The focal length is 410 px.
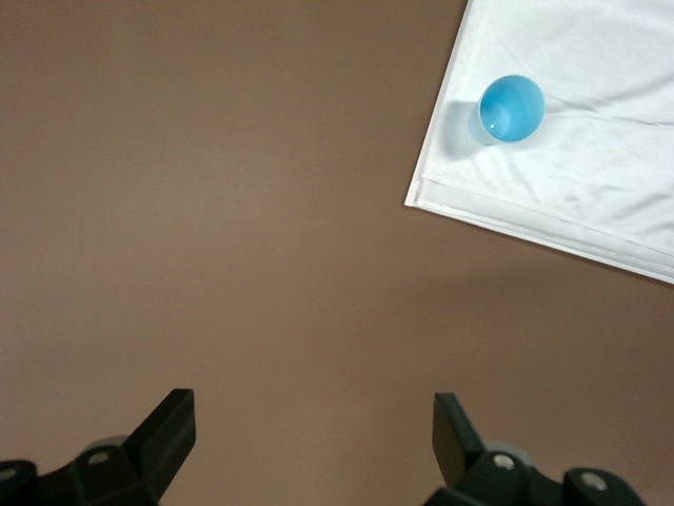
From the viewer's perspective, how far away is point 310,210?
0.58 meters

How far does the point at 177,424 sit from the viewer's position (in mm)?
136

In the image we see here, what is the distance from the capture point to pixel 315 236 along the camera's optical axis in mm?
584

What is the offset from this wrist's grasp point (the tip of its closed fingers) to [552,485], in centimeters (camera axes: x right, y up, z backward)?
(6.4, 0.4, 6.1)

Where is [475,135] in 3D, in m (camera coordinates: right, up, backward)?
(0.184, 0.166, -0.553)

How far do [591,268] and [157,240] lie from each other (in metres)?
0.62

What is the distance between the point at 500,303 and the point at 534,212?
5.30 inches

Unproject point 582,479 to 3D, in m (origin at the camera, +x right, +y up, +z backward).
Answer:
(0.058, -0.053, -0.097)

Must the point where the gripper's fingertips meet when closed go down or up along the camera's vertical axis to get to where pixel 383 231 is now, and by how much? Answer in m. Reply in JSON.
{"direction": "up", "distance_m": 0.099}

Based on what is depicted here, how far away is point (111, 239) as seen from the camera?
598 millimetres

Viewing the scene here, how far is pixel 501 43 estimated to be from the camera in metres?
0.54

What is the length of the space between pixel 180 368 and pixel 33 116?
422mm

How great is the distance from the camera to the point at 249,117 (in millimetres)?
567

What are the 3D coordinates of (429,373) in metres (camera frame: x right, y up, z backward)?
(0.131, -0.171, -0.601)

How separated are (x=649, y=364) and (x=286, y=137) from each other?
24.03 inches

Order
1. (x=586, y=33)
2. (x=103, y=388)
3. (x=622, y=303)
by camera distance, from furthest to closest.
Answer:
(x=103, y=388) → (x=622, y=303) → (x=586, y=33)

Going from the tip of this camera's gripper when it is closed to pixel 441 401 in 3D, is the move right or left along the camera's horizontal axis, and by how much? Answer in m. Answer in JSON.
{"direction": "right", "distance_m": 0.046}

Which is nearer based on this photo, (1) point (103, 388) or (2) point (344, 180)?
(2) point (344, 180)

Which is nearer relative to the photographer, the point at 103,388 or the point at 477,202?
the point at 477,202

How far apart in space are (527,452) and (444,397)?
57.7 cm

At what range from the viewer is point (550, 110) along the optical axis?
1.789 ft

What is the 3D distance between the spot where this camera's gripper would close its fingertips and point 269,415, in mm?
502

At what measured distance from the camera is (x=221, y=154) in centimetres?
57.5

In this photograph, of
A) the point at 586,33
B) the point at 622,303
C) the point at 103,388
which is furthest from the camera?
the point at 103,388

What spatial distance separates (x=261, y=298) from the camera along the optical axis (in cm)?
59.9

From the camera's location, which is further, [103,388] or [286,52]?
[103,388]

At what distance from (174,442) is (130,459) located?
0.02 metres
